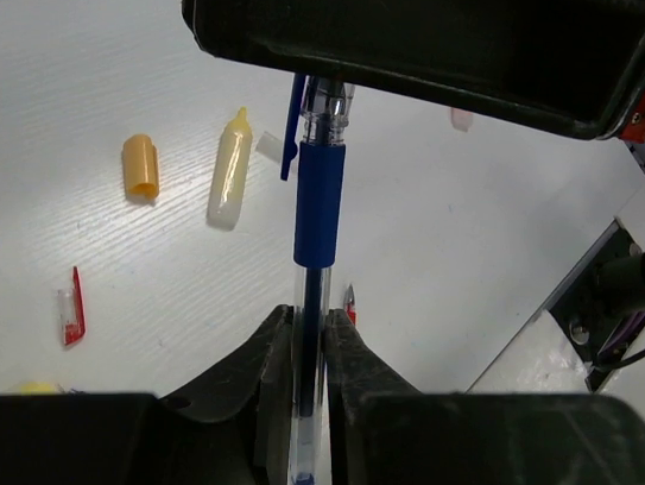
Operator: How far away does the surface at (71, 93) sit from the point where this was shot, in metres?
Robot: 0.340 m, roughly.
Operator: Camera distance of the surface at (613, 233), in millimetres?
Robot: Looks like 582 mm.
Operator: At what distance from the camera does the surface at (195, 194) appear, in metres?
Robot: Approximately 0.359 m.
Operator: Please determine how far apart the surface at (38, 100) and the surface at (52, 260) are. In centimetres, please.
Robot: About 11.6 cm, straight-line.
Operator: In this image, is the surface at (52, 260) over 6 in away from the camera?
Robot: yes
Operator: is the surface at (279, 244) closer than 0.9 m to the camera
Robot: yes
